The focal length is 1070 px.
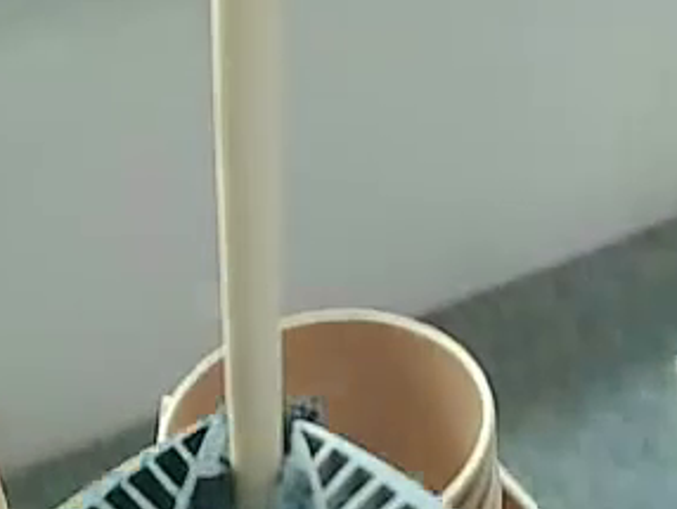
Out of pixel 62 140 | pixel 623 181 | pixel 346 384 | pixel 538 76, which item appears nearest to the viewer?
pixel 346 384

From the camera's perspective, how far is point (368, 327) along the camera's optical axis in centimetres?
26.7

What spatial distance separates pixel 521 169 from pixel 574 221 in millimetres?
58

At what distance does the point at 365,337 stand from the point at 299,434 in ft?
0.446

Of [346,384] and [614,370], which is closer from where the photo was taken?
[346,384]

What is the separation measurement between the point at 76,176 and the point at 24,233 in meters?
0.035

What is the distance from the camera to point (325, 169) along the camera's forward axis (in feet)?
1.757

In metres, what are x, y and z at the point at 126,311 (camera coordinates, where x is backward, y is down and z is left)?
(-0.520, 0.028, 0.104)

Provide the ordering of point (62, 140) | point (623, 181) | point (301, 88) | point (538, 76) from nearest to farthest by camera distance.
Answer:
point (62, 140) → point (301, 88) → point (538, 76) → point (623, 181)

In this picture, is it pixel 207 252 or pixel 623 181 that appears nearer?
pixel 207 252

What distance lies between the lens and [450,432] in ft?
0.858

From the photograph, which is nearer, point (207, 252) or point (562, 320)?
point (207, 252)

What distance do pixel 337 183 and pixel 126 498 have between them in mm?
430

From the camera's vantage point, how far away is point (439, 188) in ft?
1.885

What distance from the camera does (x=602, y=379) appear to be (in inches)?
21.42

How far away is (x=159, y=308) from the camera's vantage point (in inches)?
20.79

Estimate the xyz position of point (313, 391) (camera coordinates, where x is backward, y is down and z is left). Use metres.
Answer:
(-0.273, 0.035, 0.006)

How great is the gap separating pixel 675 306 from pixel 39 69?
0.358 m

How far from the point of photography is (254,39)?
4.03 inches

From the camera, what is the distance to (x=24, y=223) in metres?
0.476

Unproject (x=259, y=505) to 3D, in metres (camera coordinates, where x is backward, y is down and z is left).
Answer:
(-0.128, 0.030, 0.010)

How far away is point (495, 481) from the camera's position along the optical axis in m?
0.247

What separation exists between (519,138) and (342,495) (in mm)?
483
